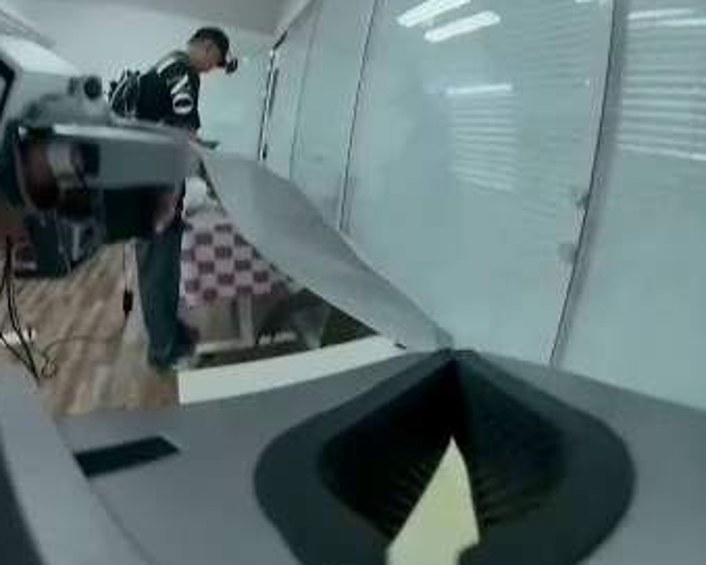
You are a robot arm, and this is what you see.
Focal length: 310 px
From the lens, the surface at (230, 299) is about 1.6 m away.
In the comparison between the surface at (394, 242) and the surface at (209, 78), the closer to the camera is the surface at (394, 242).
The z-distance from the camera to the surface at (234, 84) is 3.0 m.
